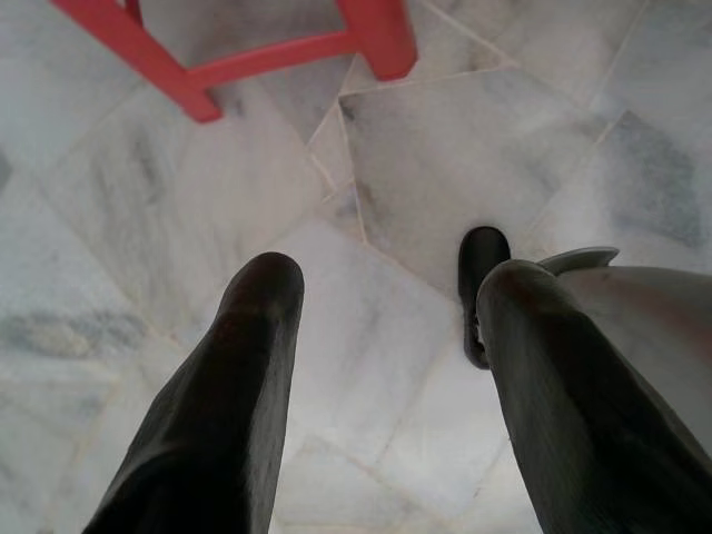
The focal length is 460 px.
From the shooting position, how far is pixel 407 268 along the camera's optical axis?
653mm

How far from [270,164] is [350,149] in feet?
0.397

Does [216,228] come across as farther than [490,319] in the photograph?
Yes

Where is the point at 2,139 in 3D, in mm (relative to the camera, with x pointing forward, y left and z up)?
(726, 576, 206)

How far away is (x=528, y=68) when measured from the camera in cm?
60.3

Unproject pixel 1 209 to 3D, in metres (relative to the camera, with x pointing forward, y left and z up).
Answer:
(0.740, 0.589, 0.094)

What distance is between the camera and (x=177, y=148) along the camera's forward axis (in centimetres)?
68.4

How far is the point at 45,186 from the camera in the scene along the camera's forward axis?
0.724 metres

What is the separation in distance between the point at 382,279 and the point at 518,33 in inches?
15.06

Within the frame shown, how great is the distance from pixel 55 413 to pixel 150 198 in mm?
414

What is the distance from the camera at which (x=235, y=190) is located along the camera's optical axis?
2.223 ft

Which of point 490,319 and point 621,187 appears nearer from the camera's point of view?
point 490,319

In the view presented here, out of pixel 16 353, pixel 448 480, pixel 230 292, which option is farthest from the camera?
pixel 16 353

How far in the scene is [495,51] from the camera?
60.7cm

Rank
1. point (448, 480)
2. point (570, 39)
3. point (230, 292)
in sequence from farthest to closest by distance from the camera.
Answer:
1. point (448, 480)
2. point (570, 39)
3. point (230, 292)

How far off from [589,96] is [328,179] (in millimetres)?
370

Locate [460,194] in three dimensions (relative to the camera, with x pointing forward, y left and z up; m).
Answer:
(0.632, -0.142, 0.102)

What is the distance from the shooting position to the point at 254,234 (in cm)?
68.0

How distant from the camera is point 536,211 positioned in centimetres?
62.0

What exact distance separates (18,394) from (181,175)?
489mm

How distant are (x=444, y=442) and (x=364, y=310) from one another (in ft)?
0.752

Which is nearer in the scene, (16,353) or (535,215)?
(535,215)

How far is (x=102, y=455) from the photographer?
0.765 m
